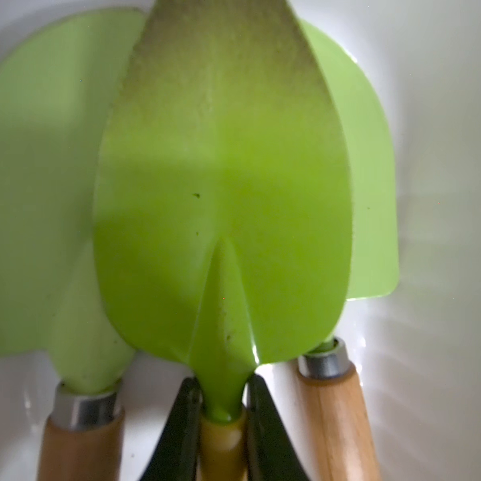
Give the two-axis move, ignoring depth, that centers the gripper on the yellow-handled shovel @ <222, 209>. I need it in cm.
0.0 to the left; 6.2 up
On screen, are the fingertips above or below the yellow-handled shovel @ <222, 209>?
below
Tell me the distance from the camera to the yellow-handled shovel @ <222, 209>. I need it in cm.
7.1
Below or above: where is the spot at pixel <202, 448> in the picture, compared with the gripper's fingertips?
below
